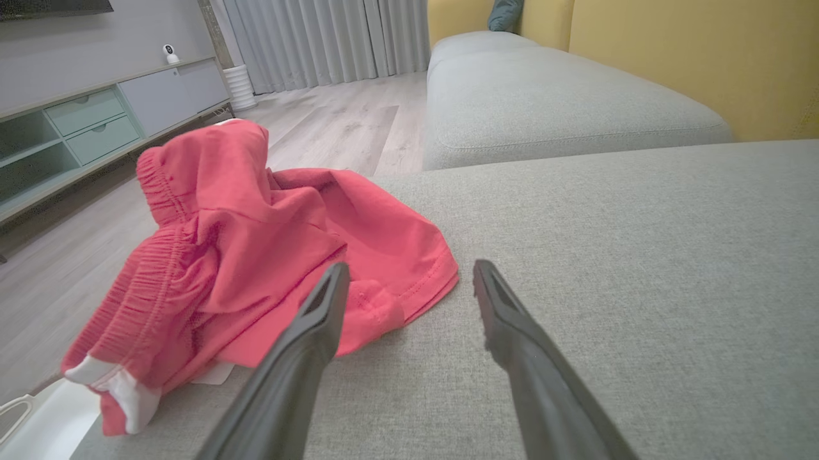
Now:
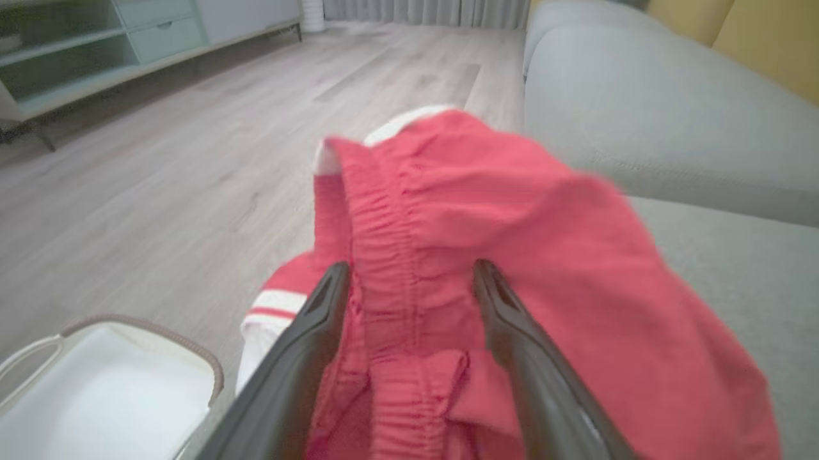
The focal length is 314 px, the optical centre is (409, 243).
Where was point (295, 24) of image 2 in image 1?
[227, 104]
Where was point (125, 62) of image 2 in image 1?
[65, 168]
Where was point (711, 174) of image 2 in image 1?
[527, 141]
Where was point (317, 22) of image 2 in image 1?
[247, 99]
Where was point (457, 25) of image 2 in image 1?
[375, 77]
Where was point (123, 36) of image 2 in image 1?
[60, 144]
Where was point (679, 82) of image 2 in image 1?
[514, 83]
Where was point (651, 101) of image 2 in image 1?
[488, 102]
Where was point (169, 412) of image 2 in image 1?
hidden
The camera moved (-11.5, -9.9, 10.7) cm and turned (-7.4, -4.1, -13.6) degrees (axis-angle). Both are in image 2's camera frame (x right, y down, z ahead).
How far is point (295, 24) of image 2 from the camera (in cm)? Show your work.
Same point in image 1: (227, 104)
Lens distortion: small
Without the rotation = (227, 104) rotated by (7.4, 4.1, 13.6) degrees = (287, 19)
Parallax in x = 287 - 295 = -8 px, too small to triangulate
Estimated depth ≈ 252.7 cm
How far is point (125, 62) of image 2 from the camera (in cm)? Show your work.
Same point in image 1: (65, 168)
Lens distortion: too large to triangulate
Estimated depth ≈ 141.0 cm
